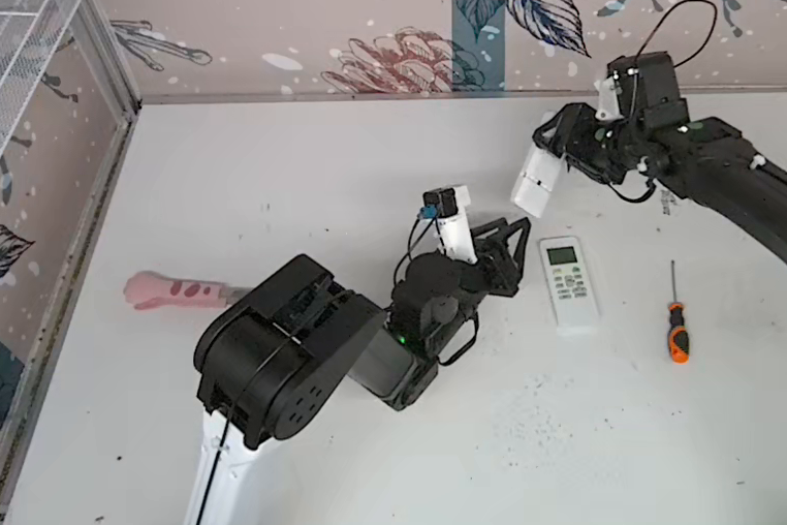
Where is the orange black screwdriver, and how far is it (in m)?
(680, 341), 0.946 m
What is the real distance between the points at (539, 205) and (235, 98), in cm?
58.8
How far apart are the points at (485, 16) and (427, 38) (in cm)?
10.2
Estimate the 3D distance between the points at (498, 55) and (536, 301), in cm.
43.2
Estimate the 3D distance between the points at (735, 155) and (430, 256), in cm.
31.9
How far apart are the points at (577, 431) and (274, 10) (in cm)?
74.4
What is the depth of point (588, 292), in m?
0.99
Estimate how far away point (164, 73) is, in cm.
124.0
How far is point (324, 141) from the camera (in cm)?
124.1
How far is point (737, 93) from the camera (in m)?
1.27
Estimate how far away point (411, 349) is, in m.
0.82
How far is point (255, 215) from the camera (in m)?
1.10
